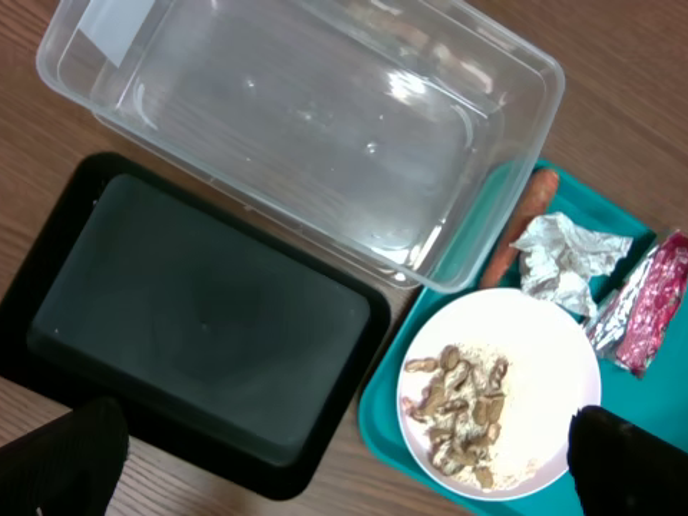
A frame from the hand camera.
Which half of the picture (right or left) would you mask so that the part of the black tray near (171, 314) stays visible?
right
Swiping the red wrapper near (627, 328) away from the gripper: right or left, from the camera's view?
right
